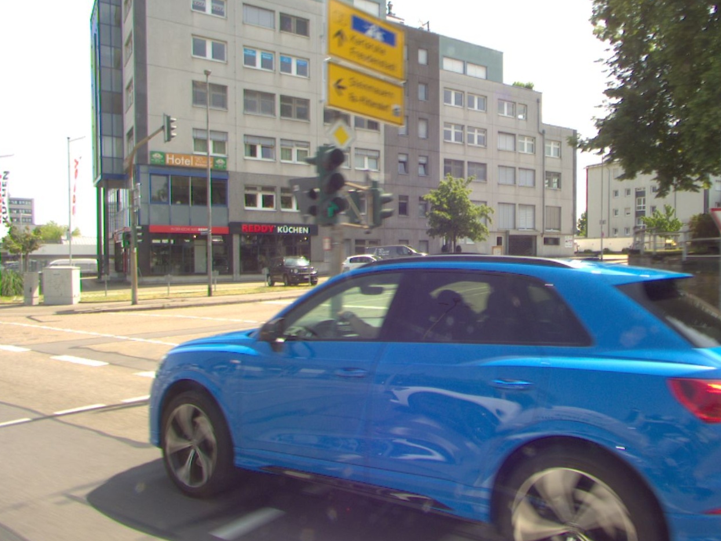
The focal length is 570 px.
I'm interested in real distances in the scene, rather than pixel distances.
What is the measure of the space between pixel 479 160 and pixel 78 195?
112 ft

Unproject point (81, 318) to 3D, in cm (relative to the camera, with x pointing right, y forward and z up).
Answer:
(-882, 1950, -148)

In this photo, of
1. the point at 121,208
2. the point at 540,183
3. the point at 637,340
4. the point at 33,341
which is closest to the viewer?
the point at 637,340

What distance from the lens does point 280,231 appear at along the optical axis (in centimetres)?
4220

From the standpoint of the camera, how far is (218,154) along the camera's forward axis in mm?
40421

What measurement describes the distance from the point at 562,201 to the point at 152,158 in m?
38.2

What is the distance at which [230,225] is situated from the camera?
40.8 m

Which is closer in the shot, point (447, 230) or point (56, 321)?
point (56, 321)

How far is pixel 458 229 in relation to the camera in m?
41.9

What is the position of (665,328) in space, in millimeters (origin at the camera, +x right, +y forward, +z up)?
(1349, 2372, -248)

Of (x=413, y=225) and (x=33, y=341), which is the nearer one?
(x=33, y=341)

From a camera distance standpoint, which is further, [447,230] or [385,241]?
[385,241]

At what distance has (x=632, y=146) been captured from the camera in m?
20.8

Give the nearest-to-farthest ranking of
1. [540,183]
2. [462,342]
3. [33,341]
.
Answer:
[462,342] < [33,341] < [540,183]

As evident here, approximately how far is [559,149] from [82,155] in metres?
44.0

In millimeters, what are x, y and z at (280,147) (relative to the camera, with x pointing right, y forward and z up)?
(-5665, 42267, 8571)

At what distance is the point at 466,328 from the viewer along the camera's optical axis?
3471 mm

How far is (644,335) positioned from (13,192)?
3424 centimetres

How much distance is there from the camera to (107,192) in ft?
142

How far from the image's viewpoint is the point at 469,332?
3385 mm

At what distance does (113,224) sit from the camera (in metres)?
50.9

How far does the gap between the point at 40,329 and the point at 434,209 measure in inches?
1271

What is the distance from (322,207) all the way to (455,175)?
140ft
